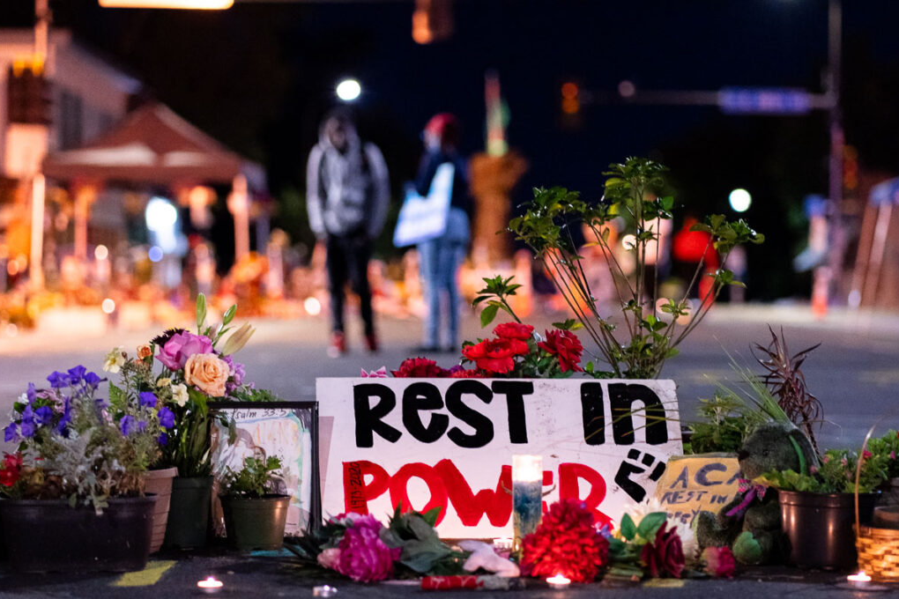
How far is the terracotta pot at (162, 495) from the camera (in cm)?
654.3
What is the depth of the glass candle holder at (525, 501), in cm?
638.7
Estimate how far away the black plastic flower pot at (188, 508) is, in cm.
673.8
